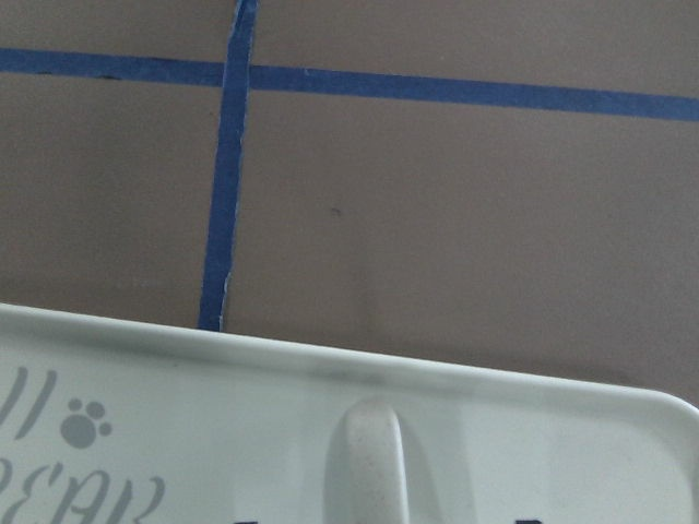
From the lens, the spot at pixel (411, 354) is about 178 mm away.
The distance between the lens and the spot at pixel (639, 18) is 205 mm.
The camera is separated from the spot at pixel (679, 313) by 185 mm.
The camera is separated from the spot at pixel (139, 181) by 185 mm.
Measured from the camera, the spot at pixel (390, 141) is 192 mm away.
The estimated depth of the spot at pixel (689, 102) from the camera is 200 mm.
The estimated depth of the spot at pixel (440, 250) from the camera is 185 mm.
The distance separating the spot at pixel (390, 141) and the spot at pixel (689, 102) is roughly 121 mm.
